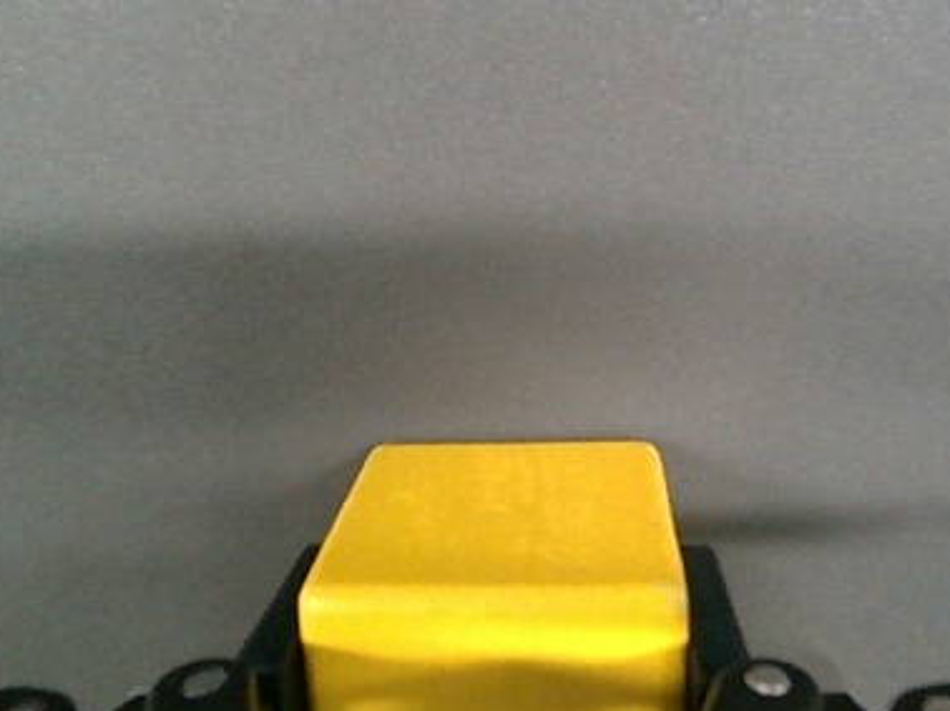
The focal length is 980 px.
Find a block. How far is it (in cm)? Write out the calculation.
Location: (491, 626)
Opposite edges: (305, 653), (687, 653)
Apparent size = 687 − 305 = 382 px
True size ≈ 4.9 cm
Distance from the camera = focal length × true size ÷ apparent size = 980 × 4.9 ÷ 382 = 12.6 cm
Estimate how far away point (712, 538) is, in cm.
17.6
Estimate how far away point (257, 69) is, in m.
0.159
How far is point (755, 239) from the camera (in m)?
0.167
